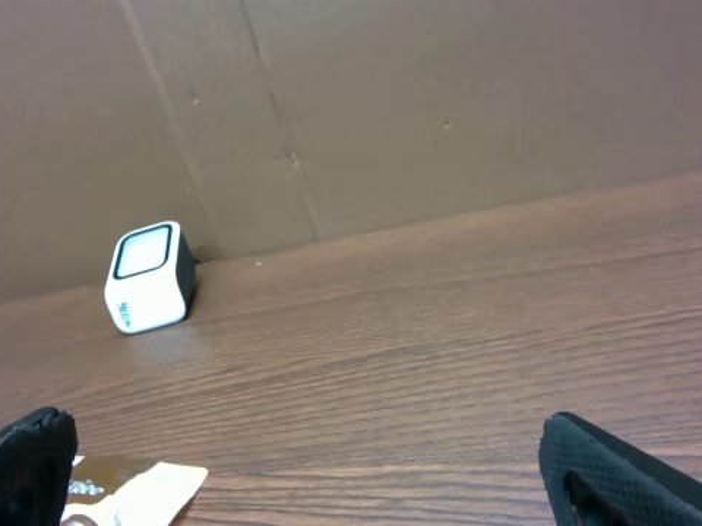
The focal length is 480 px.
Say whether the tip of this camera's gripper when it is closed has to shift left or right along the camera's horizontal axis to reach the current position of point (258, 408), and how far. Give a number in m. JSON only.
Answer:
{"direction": "left", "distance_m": 0.069}

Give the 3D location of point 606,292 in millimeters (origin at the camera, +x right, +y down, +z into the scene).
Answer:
(212, 25, 411)

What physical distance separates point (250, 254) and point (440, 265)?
0.297m

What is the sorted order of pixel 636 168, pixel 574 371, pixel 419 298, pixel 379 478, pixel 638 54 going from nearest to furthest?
pixel 379 478 → pixel 574 371 → pixel 419 298 → pixel 638 54 → pixel 636 168

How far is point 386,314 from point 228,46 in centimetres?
36.9

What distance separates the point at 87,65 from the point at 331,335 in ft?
1.551

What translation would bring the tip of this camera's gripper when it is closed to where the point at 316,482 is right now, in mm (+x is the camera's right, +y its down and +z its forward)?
(-15, 109, 213)

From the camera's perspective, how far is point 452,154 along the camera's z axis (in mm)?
590

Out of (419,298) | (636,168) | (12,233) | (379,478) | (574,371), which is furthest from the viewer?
(12,233)

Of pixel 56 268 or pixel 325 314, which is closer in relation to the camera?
pixel 325 314

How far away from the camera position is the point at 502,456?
0.968 feet

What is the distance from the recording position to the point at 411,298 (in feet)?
1.557

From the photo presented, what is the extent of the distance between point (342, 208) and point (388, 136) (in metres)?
0.112

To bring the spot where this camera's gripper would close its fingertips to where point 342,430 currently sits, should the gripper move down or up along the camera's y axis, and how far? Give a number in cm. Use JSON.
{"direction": "down", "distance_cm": 8.7}

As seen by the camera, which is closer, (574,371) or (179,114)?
(574,371)

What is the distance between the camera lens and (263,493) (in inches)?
12.18

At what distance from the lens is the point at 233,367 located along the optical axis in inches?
17.52

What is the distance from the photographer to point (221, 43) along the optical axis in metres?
0.552

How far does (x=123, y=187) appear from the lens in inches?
26.09

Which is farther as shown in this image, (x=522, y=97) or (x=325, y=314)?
(x=522, y=97)

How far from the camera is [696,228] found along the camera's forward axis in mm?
462

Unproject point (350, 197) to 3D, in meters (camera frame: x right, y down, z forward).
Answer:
(-0.002, -0.086, 0.632)

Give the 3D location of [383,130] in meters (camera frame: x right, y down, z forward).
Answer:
(0.039, -0.162, 0.586)

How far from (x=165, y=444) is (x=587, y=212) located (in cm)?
48.7

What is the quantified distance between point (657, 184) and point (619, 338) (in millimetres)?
287

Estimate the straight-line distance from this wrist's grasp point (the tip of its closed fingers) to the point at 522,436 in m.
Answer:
0.250

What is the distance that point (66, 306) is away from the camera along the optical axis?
69.2cm
